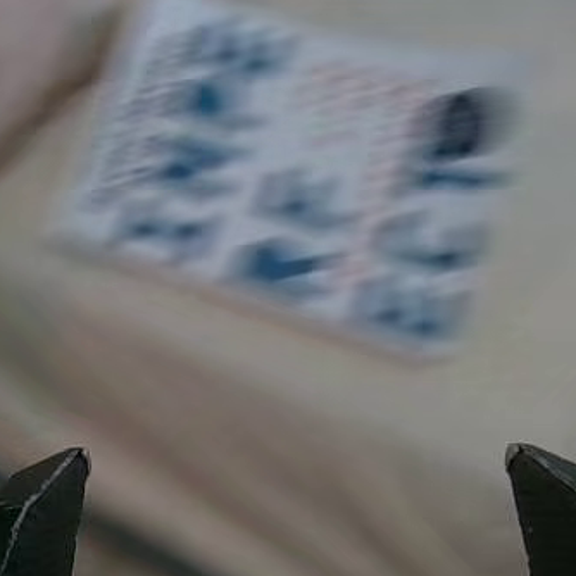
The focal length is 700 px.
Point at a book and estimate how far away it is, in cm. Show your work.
Location: (295, 183)
Opposite edges: (251, 294), (335, 36)
Size in the image = sqrt((335 - 251)^2 + (294 - 36)^2) = 271 px
Actual size: about 14.7 cm
Depth = focal length * actual size / size in the image = 700 * 14.7 / 271 = 38.0 cm
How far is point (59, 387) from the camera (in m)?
0.40
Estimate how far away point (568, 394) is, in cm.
32.8
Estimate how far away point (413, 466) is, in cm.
33.1
